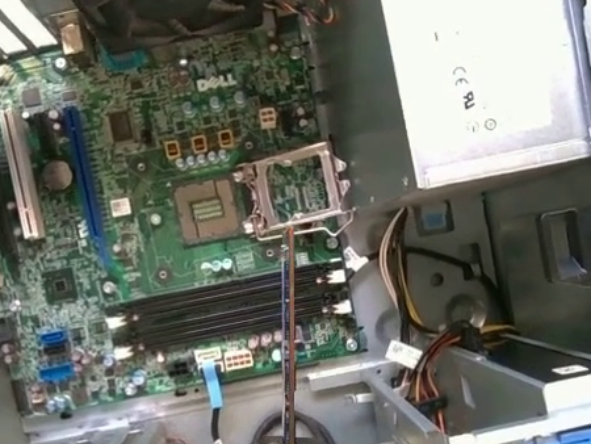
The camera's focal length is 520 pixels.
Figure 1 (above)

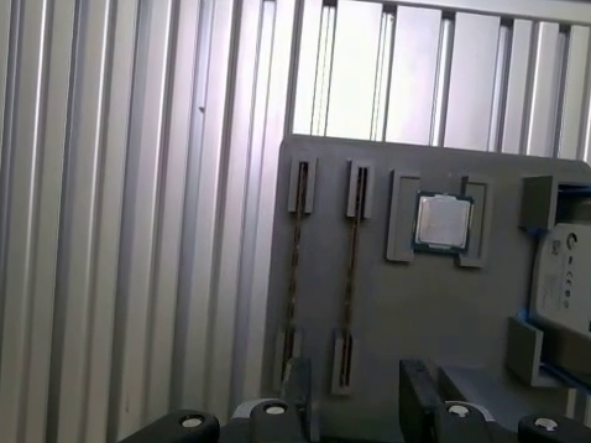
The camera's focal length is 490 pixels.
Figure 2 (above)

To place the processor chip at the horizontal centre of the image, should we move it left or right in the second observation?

Left

